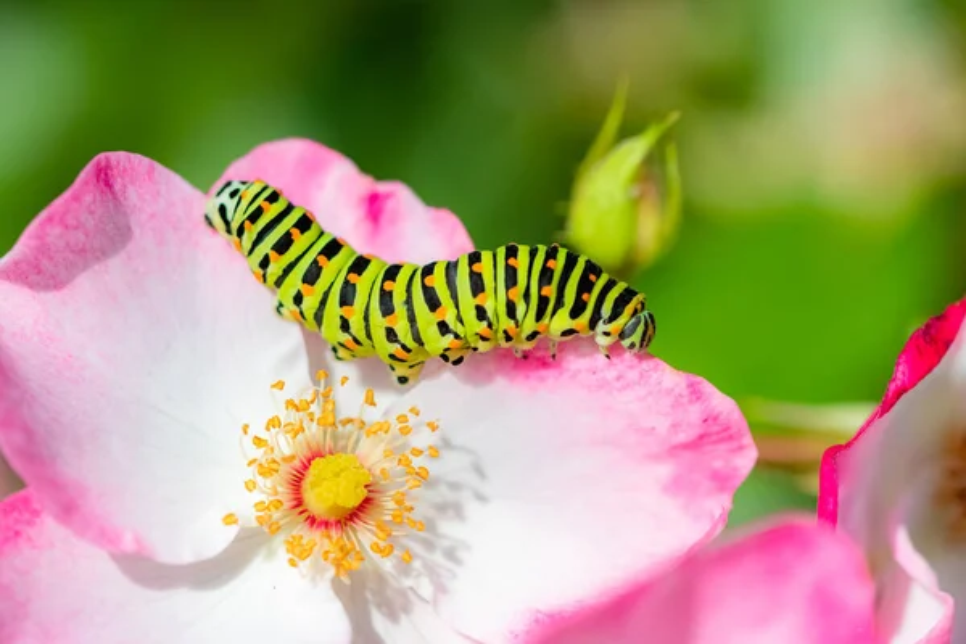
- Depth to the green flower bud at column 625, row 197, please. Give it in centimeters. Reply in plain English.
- The green flower bud at column 625, row 197 sits 18 centimeters from the camera.
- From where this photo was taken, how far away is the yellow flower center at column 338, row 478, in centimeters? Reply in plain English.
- The yellow flower center at column 338, row 478 has a depth from the camera of 17 centimeters.
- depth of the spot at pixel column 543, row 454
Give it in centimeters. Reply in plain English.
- In camera coordinates, the spot at pixel column 543, row 454 has a depth of 17 centimeters.
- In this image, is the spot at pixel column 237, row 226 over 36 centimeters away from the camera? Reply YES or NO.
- NO.
